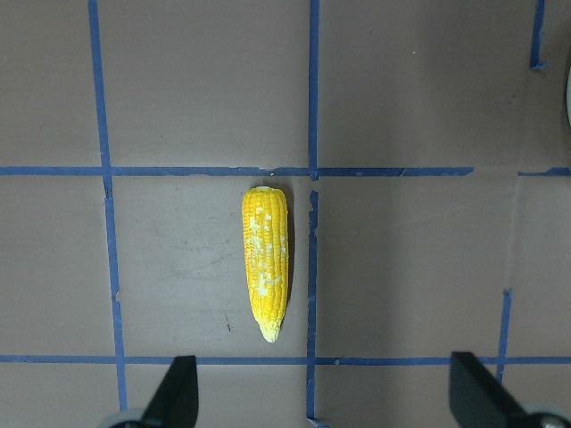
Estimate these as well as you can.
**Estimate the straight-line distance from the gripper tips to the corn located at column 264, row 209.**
294 millimeters

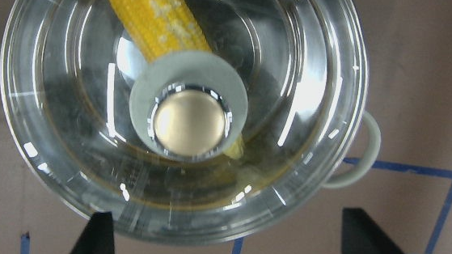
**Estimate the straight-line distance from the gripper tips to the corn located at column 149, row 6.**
172 millimeters

